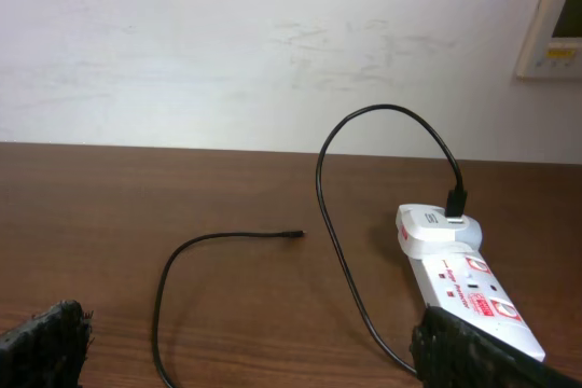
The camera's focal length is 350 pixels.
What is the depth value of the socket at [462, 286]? Roughly 31.4 cm.
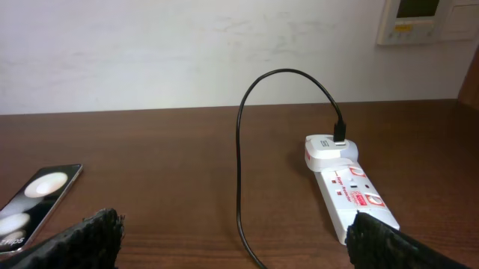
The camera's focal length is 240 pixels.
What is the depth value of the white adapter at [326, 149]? Roughly 35.4 cm.
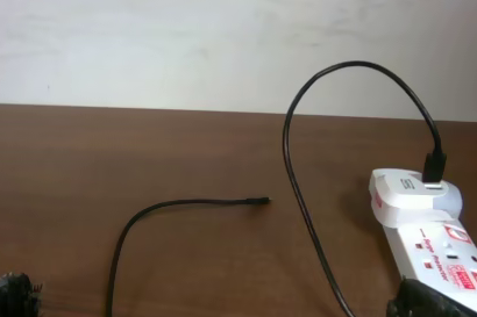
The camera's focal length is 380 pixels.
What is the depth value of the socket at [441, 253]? Roughly 31.7 cm.
